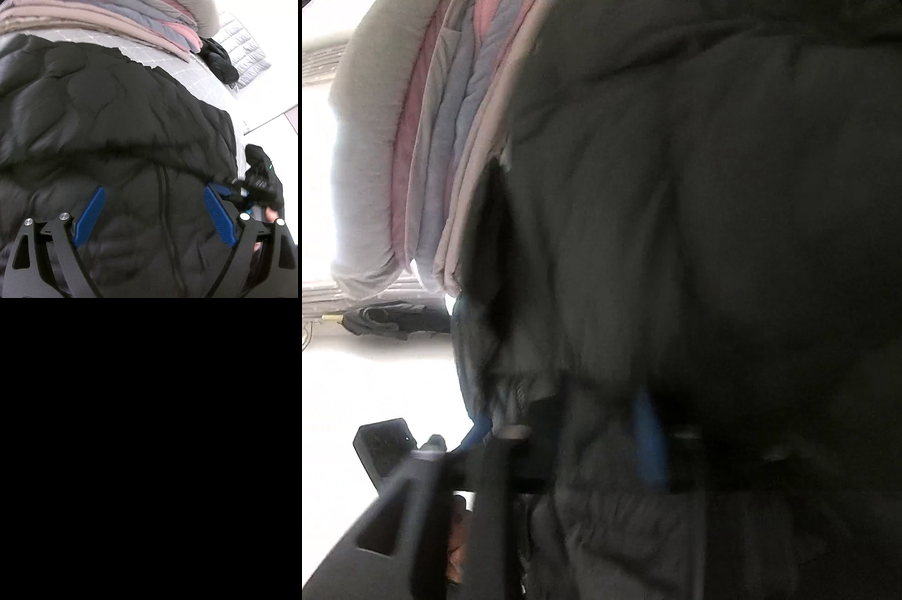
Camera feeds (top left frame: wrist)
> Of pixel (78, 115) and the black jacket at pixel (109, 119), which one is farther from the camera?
The black jacket at pixel (109, 119) is the farther one.
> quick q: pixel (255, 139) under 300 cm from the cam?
yes
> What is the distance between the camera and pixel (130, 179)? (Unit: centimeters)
The camera is 16.3 cm from pixel (130, 179).
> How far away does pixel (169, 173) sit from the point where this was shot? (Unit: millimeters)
Maybe 204 mm.
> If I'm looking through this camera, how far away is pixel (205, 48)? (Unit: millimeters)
869 mm.
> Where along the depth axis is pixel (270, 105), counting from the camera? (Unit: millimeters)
It's roughly 1373 mm from the lens.
